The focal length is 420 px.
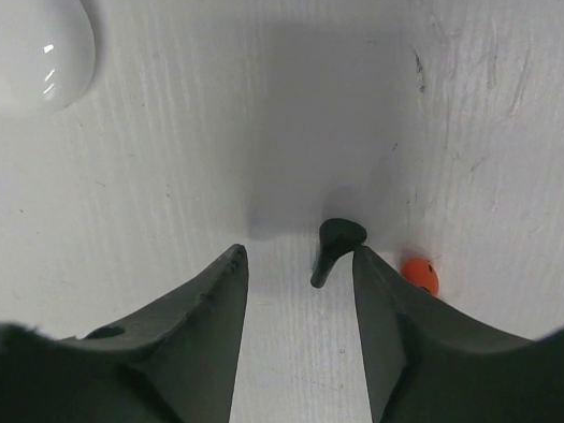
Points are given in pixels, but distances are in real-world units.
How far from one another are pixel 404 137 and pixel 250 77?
5.3cm

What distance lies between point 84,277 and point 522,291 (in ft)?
0.59

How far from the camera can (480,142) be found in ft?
0.42

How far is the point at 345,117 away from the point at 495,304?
0.09m

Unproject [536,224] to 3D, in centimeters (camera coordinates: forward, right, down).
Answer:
(13.8, 8.8, 0.5)

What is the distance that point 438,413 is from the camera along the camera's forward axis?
0.06 m

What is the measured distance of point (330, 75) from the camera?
0.13 metres

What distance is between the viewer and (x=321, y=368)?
0.614 ft

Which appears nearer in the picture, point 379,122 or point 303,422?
point 379,122

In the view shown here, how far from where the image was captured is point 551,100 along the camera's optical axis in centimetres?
12.0

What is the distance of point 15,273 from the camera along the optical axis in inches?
7.61

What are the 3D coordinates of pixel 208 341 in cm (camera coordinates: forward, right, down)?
(8.8, -1.5, 2.7)

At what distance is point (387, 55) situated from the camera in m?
0.12

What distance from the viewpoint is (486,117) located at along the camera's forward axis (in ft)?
0.41

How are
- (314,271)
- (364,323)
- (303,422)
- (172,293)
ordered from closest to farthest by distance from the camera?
(172,293) → (364,323) → (314,271) → (303,422)

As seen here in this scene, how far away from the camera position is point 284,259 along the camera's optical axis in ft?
0.54

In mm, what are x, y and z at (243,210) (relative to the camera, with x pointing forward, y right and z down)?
(157, -14, 0)

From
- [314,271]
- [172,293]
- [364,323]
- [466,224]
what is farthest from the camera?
[314,271]

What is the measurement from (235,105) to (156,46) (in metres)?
0.03

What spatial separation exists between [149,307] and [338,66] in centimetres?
8.7

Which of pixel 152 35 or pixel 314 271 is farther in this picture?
pixel 314 271

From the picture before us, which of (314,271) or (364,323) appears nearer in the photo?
(364,323)

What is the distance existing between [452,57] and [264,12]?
0.06 meters
